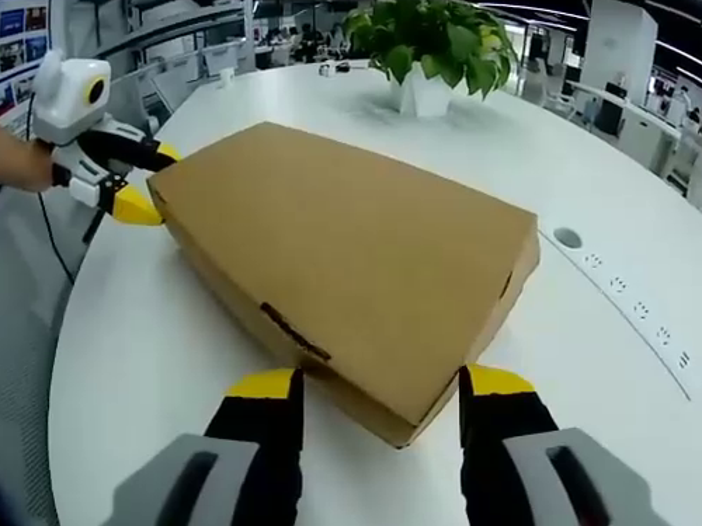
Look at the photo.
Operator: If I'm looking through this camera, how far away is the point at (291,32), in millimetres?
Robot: Its depth is about 4590 millimetres.
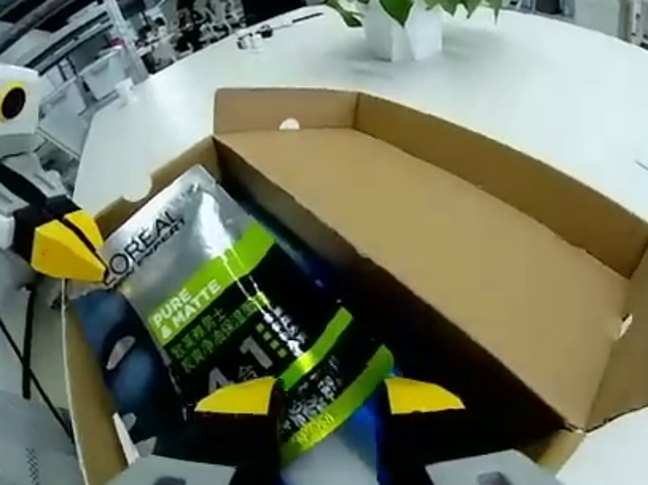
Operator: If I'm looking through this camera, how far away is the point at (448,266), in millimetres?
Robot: Its depth is about 132 millimetres.
